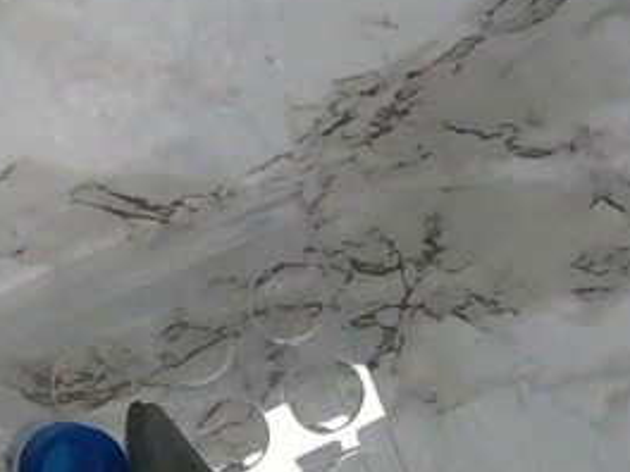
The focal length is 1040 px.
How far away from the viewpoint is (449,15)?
0.758ft

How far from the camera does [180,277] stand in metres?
0.215

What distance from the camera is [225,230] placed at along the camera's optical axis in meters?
0.218

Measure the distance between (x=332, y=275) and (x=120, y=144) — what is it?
0.173 feet

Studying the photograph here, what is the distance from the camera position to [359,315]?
22.7 cm

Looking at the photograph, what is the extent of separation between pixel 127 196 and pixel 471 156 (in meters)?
0.074

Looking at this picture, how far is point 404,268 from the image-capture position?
230 millimetres

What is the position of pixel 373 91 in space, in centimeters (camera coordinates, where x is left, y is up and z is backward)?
(-1.1, 3.0, -22.7)

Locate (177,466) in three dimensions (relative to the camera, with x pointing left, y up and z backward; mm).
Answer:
(15, -25, -112)

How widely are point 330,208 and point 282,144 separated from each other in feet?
0.056

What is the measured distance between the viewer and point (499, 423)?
0.238m

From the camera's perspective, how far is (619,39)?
0.798 ft

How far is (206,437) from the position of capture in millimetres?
218

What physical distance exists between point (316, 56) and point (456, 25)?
3.1cm

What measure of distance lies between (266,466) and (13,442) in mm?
54

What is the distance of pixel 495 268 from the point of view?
237 mm

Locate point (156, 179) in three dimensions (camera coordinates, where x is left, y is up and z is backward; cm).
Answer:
(3.3, 1.2, -21.3)

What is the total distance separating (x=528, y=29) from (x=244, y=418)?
0.335 feet
